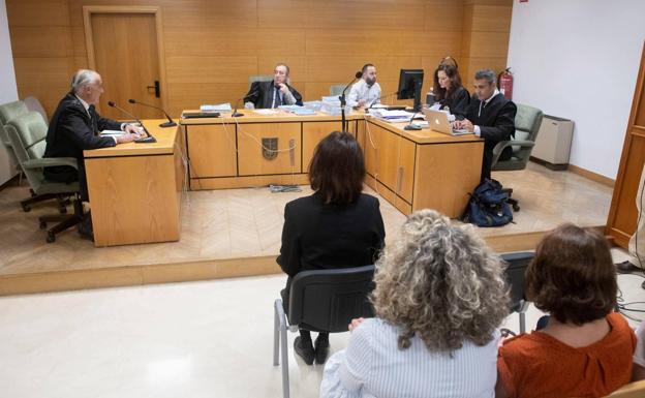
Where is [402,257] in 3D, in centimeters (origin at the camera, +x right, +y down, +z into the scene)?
(19, 14, 124)

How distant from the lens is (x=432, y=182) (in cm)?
409

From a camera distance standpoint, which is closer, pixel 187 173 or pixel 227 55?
pixel 187 173

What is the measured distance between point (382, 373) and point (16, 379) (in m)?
2.06

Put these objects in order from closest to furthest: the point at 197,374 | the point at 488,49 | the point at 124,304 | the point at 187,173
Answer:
the point at 197,374
the point at 124,304
the point at 187,173
the point at 488,49

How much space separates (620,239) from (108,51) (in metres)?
5.87

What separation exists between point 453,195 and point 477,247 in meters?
3.01

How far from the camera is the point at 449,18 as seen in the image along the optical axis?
716 centimetres

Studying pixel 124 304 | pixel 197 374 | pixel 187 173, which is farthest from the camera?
pixel 187 173

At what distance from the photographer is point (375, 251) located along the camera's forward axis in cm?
218

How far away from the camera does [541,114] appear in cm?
464

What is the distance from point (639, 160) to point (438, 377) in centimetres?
335

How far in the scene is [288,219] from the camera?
6.86 ft

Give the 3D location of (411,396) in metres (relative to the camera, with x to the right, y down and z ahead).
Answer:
(0.21, 0.46, 1.21)

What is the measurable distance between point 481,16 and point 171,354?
6132mm

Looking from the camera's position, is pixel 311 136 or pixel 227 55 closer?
pixel 311 136

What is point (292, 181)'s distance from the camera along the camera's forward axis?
519 cm

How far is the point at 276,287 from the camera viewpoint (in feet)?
11.2

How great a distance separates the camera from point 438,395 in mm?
1209

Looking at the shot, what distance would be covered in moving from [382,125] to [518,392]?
363 cm

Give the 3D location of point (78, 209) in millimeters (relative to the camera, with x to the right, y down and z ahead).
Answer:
(-1838, 78, 3881)

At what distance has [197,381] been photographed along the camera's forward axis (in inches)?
96.6

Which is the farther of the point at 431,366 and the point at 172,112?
the point at 172,112
